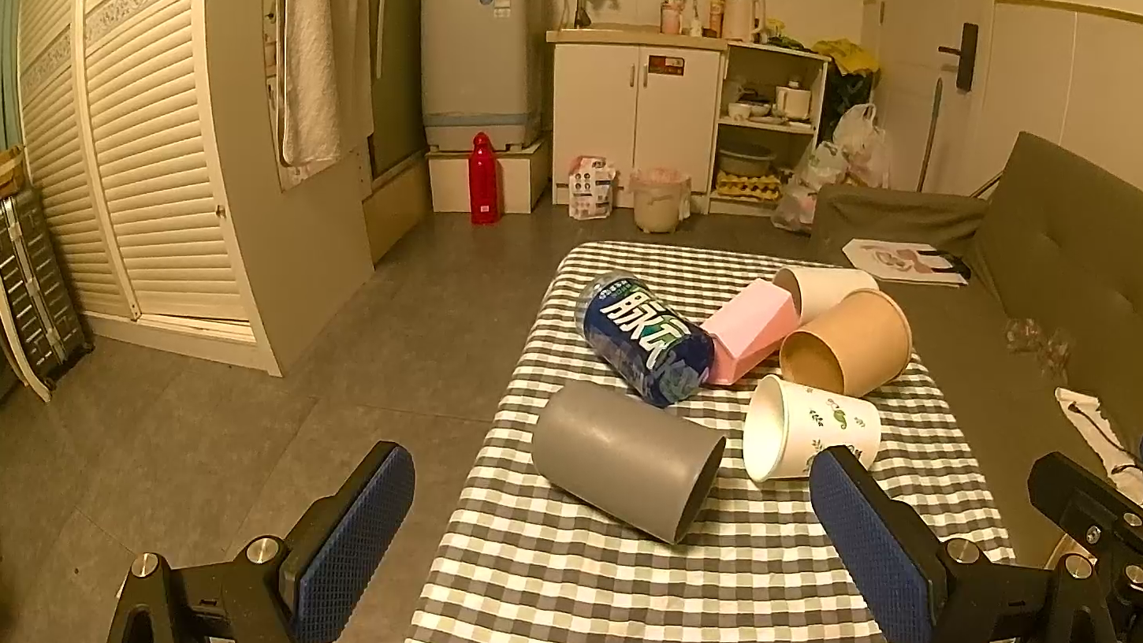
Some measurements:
The pink cup at (747, 330) is the target; the vertical direction the grey cup at (623, 461) needs to travel in the image is up.
versus the plain white cup at (826, 288), the washing machine at (478, 61) in camera depth: farther
Horizontally in the image, the washing machine at (478, 61) is, relative to the plain white cup at (826, 288), to the left.
In this photo, the way the washing machine at (478, 61) must go, left or right, to reach the pink cup at (747, 330) is right.
the depth move for the brown paper cup at (852, 341) to reach the washing machine at (478, 61), relative to the camera, is farther
The depth of the grey cup at (623, 461) relative to the plain white cup at (826, 288), from the camera's perspective: closer.
